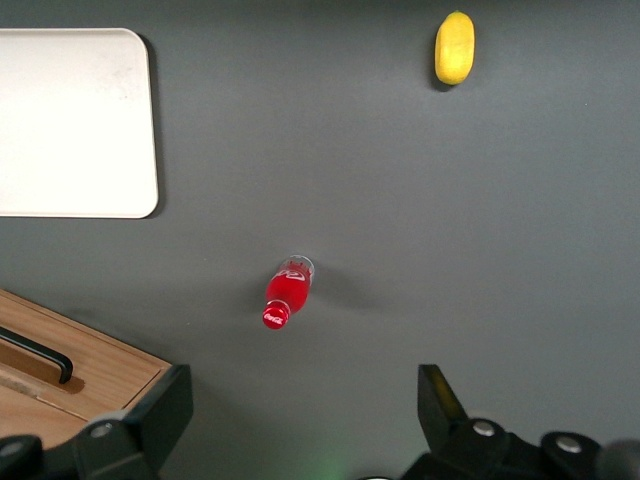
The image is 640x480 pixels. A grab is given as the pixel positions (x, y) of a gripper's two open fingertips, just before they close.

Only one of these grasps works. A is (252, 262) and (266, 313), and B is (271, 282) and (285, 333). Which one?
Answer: B

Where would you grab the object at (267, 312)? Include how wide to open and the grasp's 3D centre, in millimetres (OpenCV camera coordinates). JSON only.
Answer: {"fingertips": [[254, 291], [307, 316]], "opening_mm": 69, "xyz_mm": [-51, 74, 454]}

